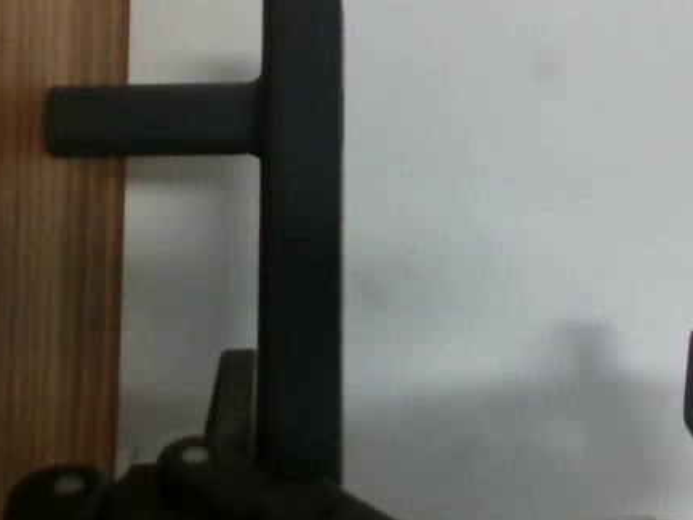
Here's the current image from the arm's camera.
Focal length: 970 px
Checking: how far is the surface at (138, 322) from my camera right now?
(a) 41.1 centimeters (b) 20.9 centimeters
(b) 20.9 centimeters
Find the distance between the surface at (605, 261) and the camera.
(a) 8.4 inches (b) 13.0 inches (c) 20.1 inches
(a) 8.4 inches
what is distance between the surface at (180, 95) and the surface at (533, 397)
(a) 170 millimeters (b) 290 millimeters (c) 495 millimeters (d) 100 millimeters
(d) 100 millimeters
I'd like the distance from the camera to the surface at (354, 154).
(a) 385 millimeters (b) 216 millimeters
(b) 216 millimeters
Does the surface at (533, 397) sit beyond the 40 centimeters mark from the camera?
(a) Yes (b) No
(b) No
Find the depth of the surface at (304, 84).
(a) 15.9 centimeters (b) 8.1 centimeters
(a) 15.9 centimeters
